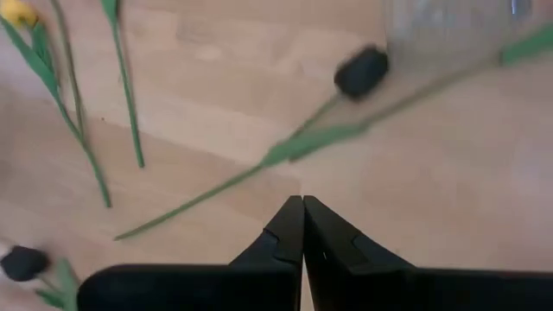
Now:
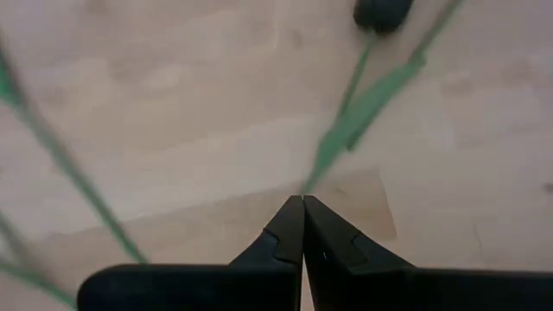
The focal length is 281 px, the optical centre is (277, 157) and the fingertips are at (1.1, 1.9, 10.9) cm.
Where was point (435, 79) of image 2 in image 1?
[370, 145]
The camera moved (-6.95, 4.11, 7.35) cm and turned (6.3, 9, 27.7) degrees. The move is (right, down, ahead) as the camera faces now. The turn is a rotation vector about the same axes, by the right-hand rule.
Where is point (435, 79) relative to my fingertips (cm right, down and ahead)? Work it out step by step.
Match in image 1: (370, 145)
Lens distortion: small
With the camera's turn undone = (370, 145) rotated by (-6.3, -9, -27.7) degrees = (316, 145)
Disparity in x = 316 − 435 = -119 px
Pixels from centre = 316 − 277 = 39 px
Depth = (focal length × move right − pixels from centre × move ahead) ÷ disparity = (281 × (-6.95) − 39 × 7.35) ÷ (-119) = (-1952.95 − 286.65) ÷ (-119) = -2239.6 ÷ (-119) = 18.8 cm
Right of the camera = (x − centre x) × depth ÷ focal length = (435 − 277) × 18.8 ÷ 281 = 10.6 cm
Down from the camera = (y − centre y) × depth ÷ focal length = (79 − 157) × 18.8 ÷ 281 = -5.2 cm
From the fingertips = (right, down, depth) − fingertips = (10.6, -5.2, 18.8) − (1.1, 1.9, 10.9) = (9.5, -7.1, 7.9) cm
Is that point where the fingertips would close? no
